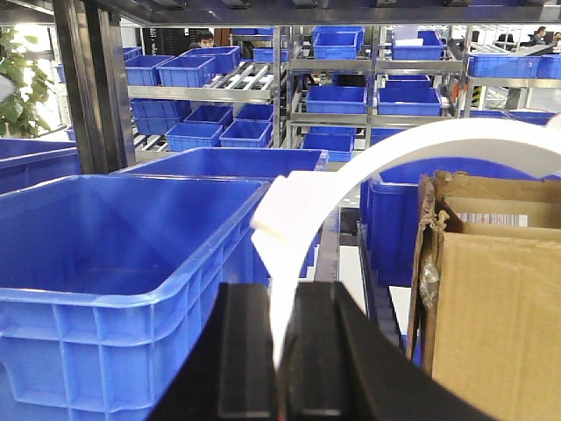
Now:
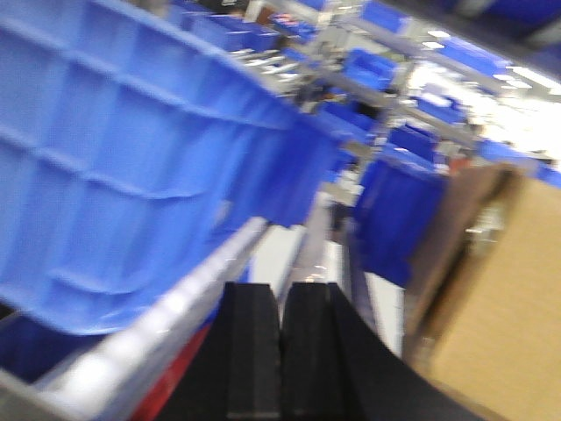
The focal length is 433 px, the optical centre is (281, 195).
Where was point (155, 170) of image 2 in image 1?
[155, 383]
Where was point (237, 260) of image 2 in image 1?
hidden
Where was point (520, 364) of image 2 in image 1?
[496, 378]
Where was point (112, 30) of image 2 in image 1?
[85, 316]
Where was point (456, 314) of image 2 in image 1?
[432, 356]
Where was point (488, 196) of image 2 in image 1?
[421, 251]
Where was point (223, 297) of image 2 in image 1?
on the gripper
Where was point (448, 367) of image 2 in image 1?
hidden
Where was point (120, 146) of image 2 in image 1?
[125, 379]
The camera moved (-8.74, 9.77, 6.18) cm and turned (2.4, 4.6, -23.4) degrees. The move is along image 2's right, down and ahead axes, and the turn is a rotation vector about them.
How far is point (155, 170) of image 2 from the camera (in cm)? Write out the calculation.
Same point in image 1: (155, 383)
Lens distortion: small
Without the rotation = (155, 383) rotated by (-2.4, -4.6, 23.4) degrees = (42, 335)
Parallax in y = 335 − 170 = 165 px
Pixels from centre = 335 − 195 = 140 px
Depth = (focal length × move down − pixels from centre × move ahead) / parallax = (433 × 9.77 − 140 × 6.18) / 165 = (4230.41 − 865.2) / 165 = 3365.21 / 165 = 20.4 cm
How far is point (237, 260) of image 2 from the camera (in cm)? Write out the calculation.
Same point in image 1: hidden, so can't triangulate
Estimated depth ≈ 46.0 cm
